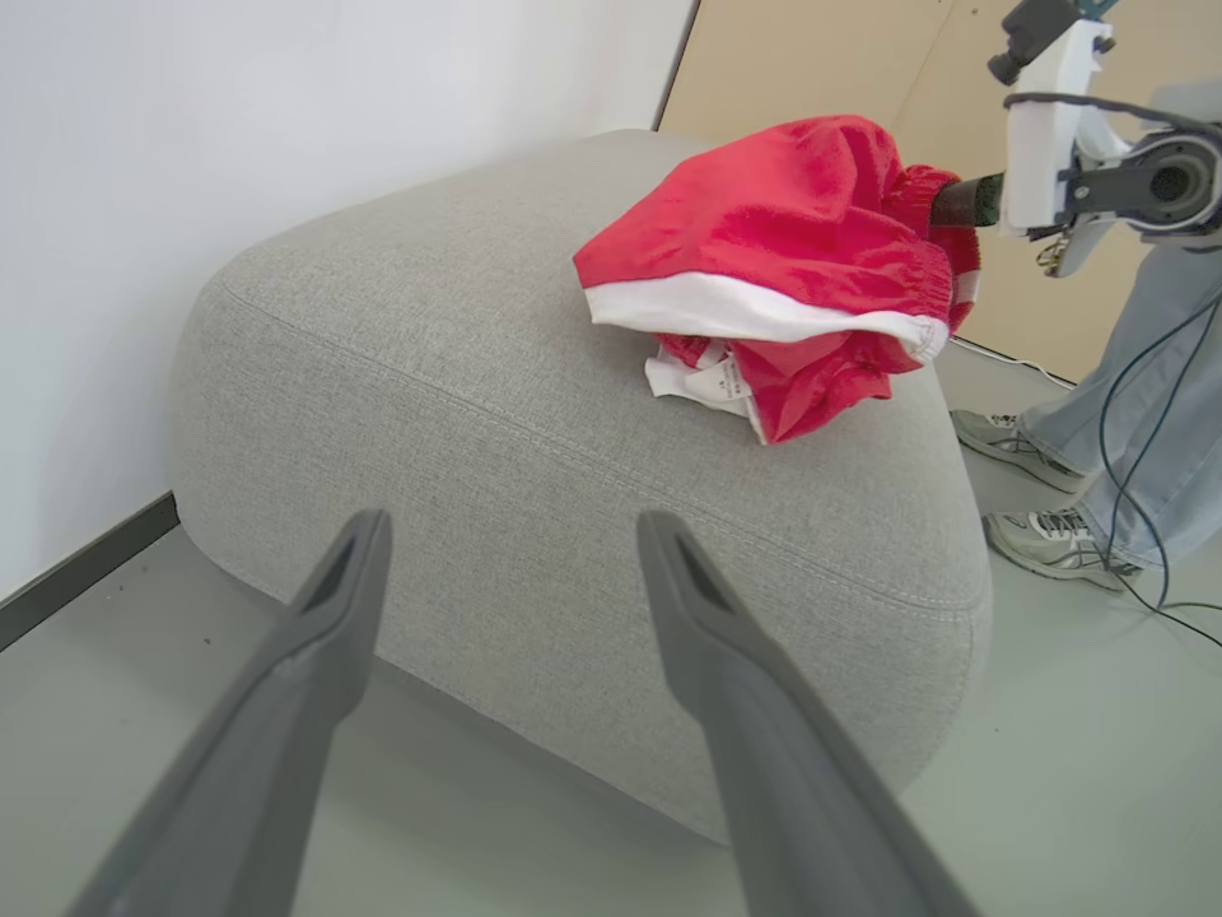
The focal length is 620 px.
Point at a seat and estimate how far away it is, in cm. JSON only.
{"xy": [476, 422], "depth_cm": 32.5}
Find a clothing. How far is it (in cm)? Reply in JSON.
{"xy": [768, 241], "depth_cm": 28.9}
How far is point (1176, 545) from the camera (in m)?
0.810
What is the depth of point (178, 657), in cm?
48.6
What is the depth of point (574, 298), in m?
0.383
